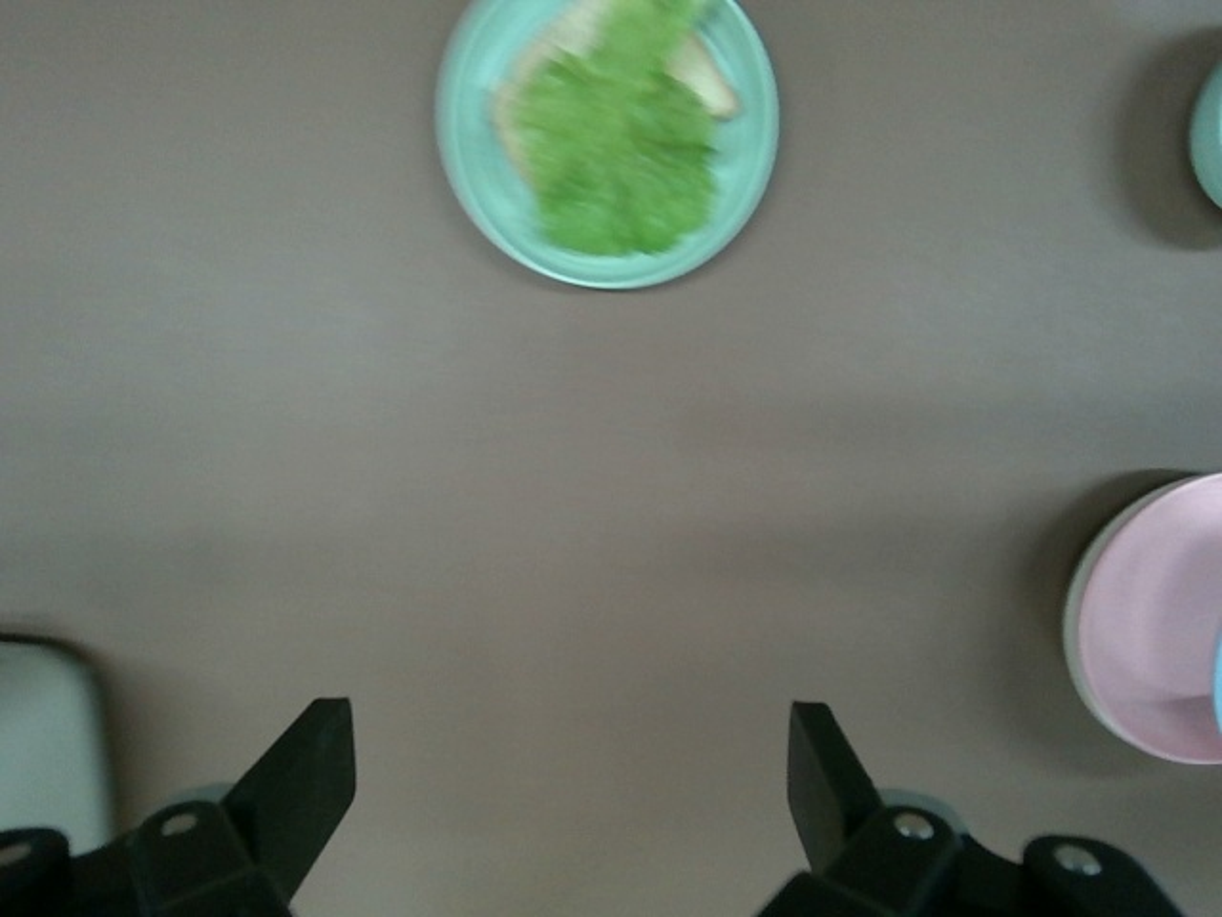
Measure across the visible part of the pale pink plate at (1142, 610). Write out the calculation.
Real span ≈ 16.8 cm
Edges: (1142, 499), (1142, 749)
Apparent span = 749 - 499 = 250 px
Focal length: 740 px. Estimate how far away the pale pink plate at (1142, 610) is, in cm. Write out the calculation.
Distance from the camera = focal length · real span / apparent span = 740 · 16.8 / 250 = 49.7 cm
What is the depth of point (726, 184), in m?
0.457
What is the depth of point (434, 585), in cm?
50.2
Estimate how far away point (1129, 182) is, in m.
0.473
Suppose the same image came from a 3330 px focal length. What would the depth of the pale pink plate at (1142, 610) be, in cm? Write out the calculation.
Distance from the camera = focal length · real span / apparent span = 3330 · 16.8 / 250 = 223.8 cm
